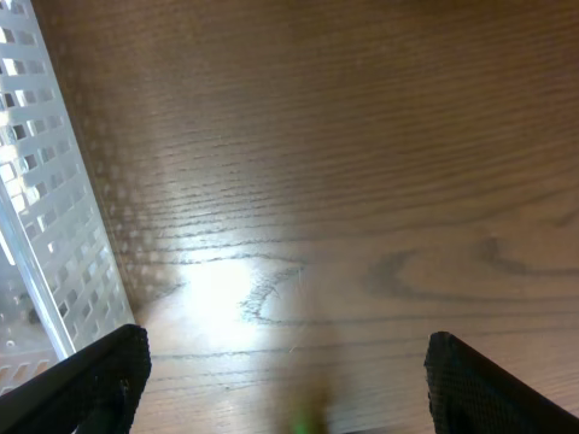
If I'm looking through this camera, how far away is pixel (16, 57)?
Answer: That's 17.6 cm.
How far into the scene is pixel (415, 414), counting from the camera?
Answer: About 32.6 cm.
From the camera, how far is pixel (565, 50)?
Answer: 22.7 cm from the camera.
